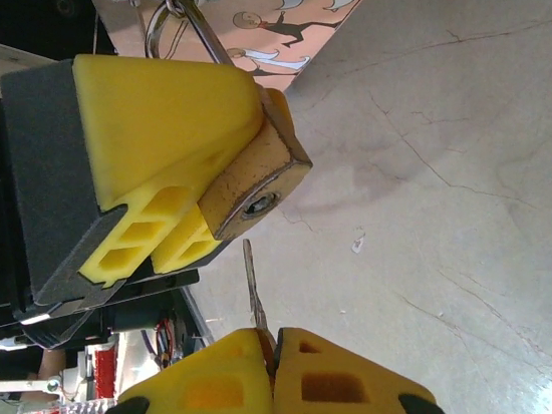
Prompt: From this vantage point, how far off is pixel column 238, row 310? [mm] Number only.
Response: 297

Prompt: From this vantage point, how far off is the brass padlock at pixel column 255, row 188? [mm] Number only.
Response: 84

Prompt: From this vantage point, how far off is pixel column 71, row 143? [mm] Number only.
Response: 81

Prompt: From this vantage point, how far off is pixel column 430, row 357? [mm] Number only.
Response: 148

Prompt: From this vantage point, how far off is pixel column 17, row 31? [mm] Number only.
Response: 124

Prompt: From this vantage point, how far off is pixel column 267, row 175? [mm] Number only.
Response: 83

